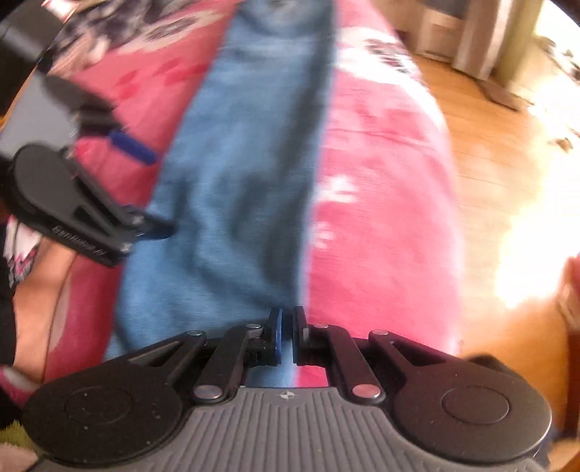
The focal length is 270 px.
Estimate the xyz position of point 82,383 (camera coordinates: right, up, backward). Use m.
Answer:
(-0.052, -0.034, -0.047)

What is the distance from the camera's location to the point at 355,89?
0.613ft

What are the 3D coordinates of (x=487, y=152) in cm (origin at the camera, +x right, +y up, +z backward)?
(78.2, 37.4, -80.4)

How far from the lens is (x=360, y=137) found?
0.551 ft

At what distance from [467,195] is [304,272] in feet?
2.755

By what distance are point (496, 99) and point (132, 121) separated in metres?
1.634

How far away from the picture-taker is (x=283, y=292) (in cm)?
13.0

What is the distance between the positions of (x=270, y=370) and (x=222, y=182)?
0.362 feet

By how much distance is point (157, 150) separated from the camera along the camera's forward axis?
194 mm

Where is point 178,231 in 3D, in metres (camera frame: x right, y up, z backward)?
(-0.065, 0.010, -0.151)

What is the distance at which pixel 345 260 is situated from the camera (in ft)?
0.452

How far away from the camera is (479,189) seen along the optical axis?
73.2 cm

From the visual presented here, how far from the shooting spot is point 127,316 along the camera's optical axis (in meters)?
0.129

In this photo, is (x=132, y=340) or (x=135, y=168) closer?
(x=132, y=340)

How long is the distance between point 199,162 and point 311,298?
0.113 metres

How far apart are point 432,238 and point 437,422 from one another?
12.4 cm

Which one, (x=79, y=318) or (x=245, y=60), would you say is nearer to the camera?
(x=79, y=318)

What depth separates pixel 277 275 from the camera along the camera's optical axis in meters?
0.134

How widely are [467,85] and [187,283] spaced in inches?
62.66

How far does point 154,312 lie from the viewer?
12.9 cm

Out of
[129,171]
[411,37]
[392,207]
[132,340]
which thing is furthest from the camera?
[411,37]

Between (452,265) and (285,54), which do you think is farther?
(285,54)

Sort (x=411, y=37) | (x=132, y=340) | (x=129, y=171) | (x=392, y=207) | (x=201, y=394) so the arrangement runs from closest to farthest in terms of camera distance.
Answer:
(x=201, y=394) → (x=132, y=340) → (x=392, y=207) → (x=129, y=171) → (x=411, y=37)
